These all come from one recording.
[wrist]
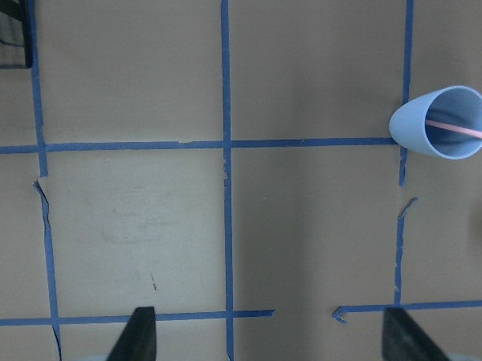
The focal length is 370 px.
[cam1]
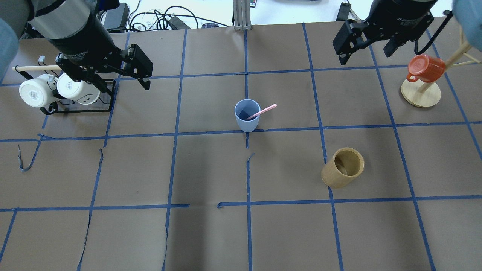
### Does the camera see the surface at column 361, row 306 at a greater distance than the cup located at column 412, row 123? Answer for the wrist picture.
yes

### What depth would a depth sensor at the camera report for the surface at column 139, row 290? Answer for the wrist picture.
51.1 centimetres

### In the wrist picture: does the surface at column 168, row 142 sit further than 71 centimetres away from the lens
no

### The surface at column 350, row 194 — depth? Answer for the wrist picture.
51.3 centimetres

